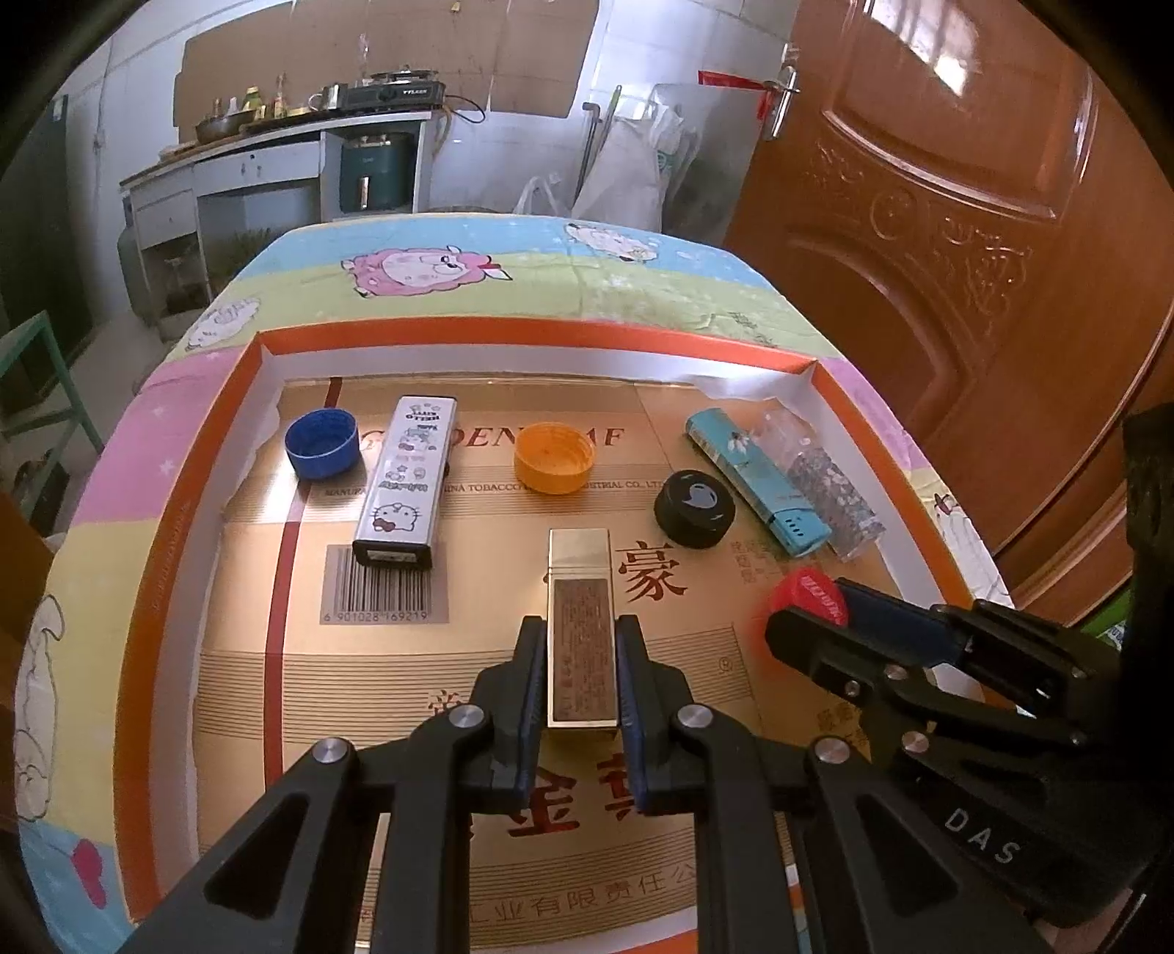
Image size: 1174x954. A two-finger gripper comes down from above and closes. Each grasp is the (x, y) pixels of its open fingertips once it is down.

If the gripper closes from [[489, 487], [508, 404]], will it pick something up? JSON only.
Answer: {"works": false, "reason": "slips"}

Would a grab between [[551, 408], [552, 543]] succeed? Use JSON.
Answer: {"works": true}

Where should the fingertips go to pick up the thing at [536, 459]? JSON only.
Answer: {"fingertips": [[485, 454], [618, 479]]}

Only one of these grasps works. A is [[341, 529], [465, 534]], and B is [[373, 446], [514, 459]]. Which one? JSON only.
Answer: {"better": "A", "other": "blocked"}

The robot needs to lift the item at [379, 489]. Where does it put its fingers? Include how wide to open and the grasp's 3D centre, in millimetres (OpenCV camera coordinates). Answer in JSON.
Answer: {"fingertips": [[308, 514], [511, 524]], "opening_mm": 72, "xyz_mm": [-60, 2, 143]}

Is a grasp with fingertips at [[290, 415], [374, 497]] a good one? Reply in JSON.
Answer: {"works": false, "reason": "blocked"}

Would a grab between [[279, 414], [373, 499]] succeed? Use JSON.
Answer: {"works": false, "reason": "blocked"}

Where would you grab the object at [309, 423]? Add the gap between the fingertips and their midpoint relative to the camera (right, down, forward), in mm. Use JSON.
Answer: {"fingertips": [[308, 520], [343, 398]], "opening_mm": 68, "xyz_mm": [-100, -24, 155]}

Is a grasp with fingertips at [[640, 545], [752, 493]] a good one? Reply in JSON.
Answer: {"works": false, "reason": "blocked"}

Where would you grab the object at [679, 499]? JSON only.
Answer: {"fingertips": [[633, 483], [748, 550]]}

